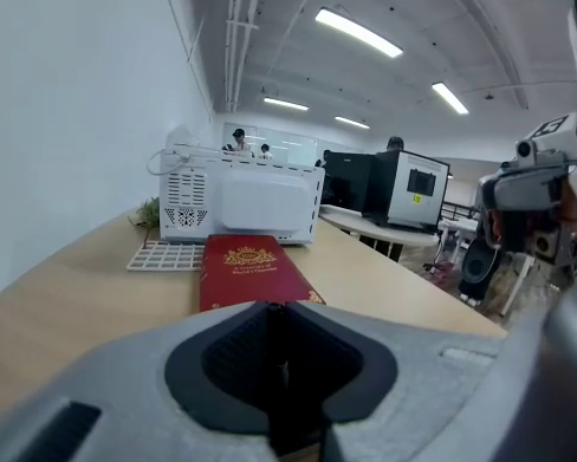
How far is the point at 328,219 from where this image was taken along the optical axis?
1.123m

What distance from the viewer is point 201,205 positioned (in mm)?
428

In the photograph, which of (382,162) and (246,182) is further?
(382,162)

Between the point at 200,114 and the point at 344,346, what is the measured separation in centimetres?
350.5

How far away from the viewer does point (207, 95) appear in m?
2.707

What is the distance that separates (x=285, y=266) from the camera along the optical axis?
352mm

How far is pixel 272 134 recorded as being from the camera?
16.621 feet

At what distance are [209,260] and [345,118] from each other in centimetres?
625.9

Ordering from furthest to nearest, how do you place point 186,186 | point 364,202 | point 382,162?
point 364,202 > point 382,162 > point 186,186

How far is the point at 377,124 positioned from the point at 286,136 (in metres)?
3.200

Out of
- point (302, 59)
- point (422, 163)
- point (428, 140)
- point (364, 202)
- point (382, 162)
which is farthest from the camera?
point (428, 140)

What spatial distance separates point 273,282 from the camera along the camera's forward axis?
0.300 meters

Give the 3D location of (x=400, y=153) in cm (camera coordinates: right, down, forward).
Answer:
(67.3, -45.0, 91.3)

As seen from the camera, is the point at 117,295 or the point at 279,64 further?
the point at 279,64

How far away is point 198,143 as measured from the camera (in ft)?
4.635

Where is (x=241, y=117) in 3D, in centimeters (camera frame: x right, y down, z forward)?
(-142.2, -352.7, 476.1)

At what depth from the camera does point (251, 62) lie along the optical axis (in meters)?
3.110

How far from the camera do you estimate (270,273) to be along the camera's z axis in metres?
0.324

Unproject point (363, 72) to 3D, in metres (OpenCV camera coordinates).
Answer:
(1.861, -3.686, 3.132)

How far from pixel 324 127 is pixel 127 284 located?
6.203 metres

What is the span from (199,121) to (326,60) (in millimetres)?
3139

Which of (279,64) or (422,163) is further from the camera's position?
(279,64)

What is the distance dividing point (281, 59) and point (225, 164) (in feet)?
15.125
